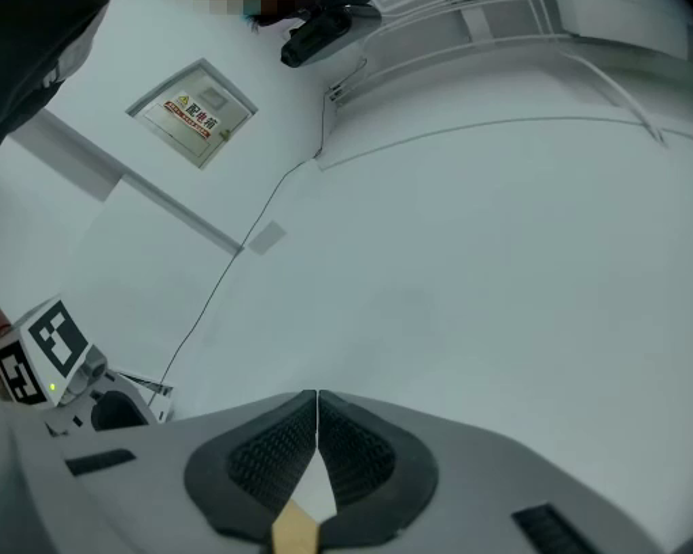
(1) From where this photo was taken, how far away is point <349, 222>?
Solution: 81.5 cm
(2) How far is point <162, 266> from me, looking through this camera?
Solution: 71.2 cm
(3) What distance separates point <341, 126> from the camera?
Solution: 140.7 cm
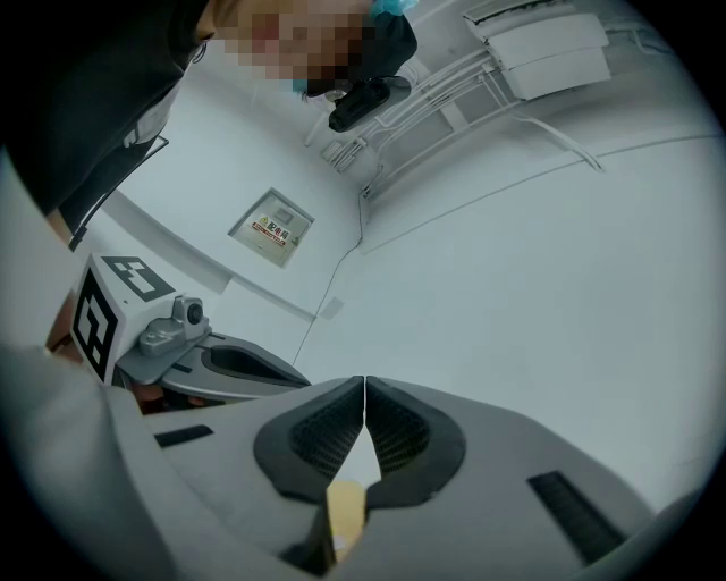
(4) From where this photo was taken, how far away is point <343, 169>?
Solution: 174.7 cm
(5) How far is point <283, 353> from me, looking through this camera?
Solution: 112.7 cm
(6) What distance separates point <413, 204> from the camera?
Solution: 129.4 cm
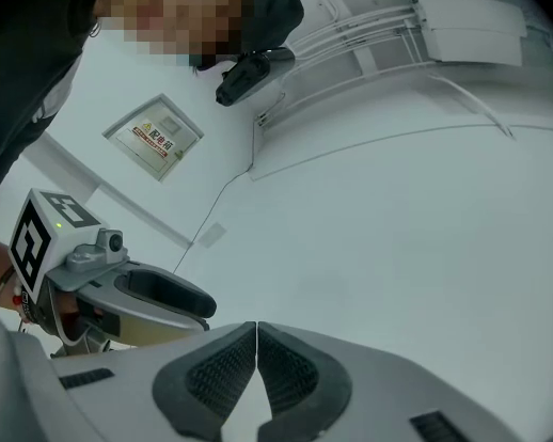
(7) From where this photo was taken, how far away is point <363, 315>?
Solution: 38.5 cm
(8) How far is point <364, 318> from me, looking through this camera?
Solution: 37.7 cm
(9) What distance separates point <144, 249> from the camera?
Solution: 75.5 cm
